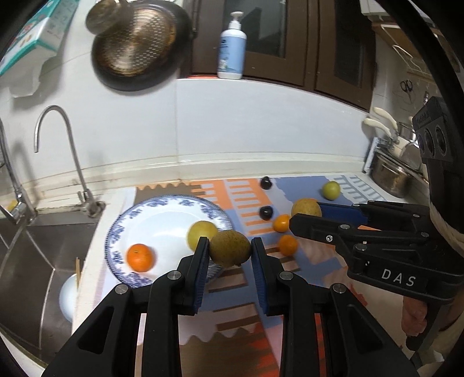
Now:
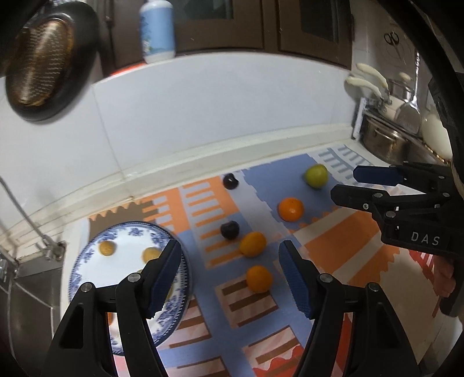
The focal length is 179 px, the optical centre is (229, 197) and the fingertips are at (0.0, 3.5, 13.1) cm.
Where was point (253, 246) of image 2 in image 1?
[283, 225]
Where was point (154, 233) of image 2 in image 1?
[204, 205]
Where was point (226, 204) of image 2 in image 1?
[261, 197]
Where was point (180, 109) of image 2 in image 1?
[237, 120]
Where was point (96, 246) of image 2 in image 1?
[144, 207]
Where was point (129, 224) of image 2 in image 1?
[180, 196]
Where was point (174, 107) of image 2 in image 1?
[233, 116]
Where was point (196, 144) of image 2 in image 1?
[242, 150]
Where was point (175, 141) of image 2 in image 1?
[228, 144]
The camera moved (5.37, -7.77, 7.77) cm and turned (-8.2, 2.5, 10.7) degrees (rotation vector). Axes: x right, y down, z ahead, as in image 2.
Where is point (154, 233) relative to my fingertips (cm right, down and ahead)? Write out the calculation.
Match in image 1: (204, 205)
Lens distortion: too large to triangulate
Depth by eye ≈ 25.5 cm
Right of the camera ≈ -11.6 cm
Down from the camera ≈ 5.7 cm
From the fingertips = (right, down, depth) - fingertips = (-11.6, 5.7, 25.5) - (0.0, 3.5, 13.1) = (-11.6, 2.2, 12.4) cm
Is that point where the fingertips would close? no
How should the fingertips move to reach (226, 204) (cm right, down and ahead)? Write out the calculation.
Match in image 1: (261, 197)
Lens distortion: small
Corrected for the turn = (261, 197) rotated by (8.2, -2.5, -10.7) degrees = (250, 166)
Shift in y = 166 - 204 = -38 px
Pixels from centre = 166 - 197 = -31 px
Depth = (focal length · move down - pixels from centre · move ahead) / shift = (179 · (-7.77) - (-31) · 7.77) / (-38) = (-1390.83 - (-240.87)) / (-38) = -1149.96 / (-38) = 30.3 cm
Right of the camera = (x - centre x) · depth / focal length = (226 - 229) · 30.3 / 179 = -0.5 cm
Down from the camera = (y - centre y) · depth / focal length = (204 - 197) · 30.3 / 179 = 1.2 cm
From the fingertips = (right, down, depth) - fingertips = (-0.5, 1.2, 30.3) - (0.0, 3.5, 13.1) = (-0.5, -2.3, 17.2) cm
Is that point where the fingertips would close? no
